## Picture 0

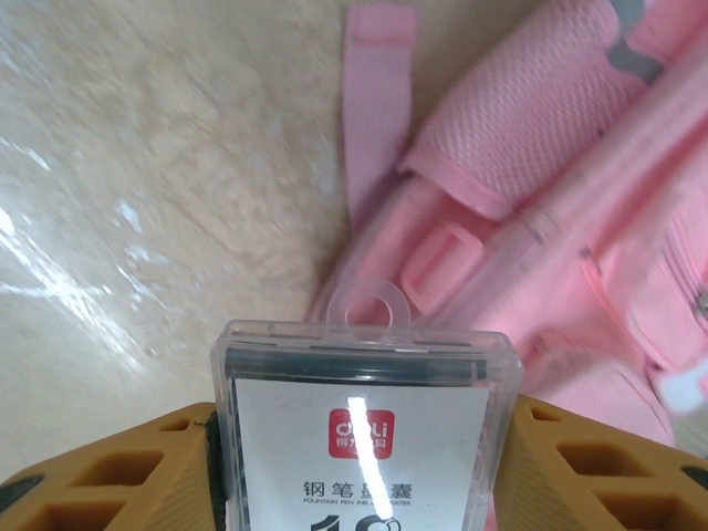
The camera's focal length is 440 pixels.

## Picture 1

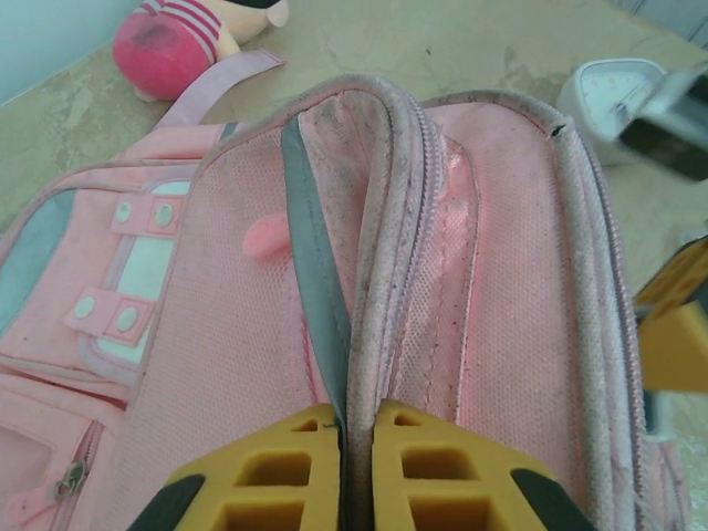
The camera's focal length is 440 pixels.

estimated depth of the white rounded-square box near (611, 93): 39.0 cm.
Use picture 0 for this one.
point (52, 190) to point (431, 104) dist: 14.2 cm.
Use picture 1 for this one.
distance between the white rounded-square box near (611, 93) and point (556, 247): 37.6 cm.
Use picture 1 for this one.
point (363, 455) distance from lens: 7.7 cm.
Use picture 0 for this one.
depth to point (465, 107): 15.3 cm.
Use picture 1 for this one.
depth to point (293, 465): 7.2 cm.
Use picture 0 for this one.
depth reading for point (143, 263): 16.6 cm.
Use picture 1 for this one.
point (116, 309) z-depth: 24.6 cm.
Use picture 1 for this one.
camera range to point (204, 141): 30.2 cm.
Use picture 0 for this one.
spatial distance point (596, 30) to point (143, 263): 18.0 cm.
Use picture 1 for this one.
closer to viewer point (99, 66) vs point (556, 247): Point (556, 247).
